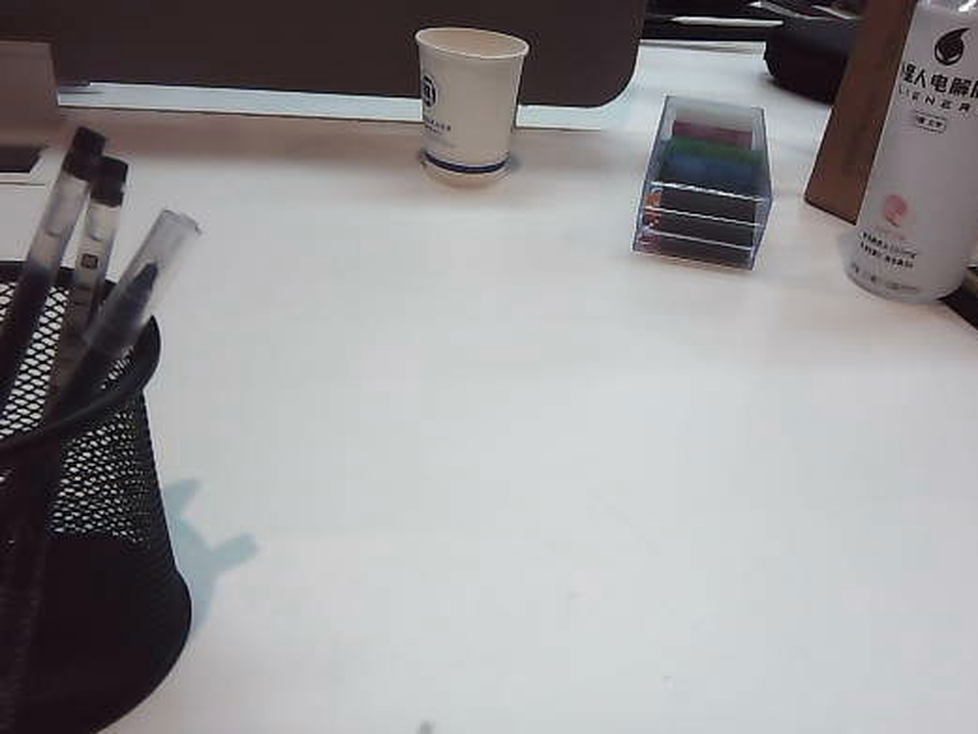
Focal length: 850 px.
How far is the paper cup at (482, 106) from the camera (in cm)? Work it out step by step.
Real span ~ 6.0 cm
Opposite edges: (423, 106), (515, 106)
Span in pixels = 515 - 423 = 92 px
Distance from the camera = focal length * real span / span in pixels = 850 * 6.0 / 92 = 55.4 cm
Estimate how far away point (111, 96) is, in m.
0.642
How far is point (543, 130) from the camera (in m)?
0.702
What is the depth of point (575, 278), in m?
0.483
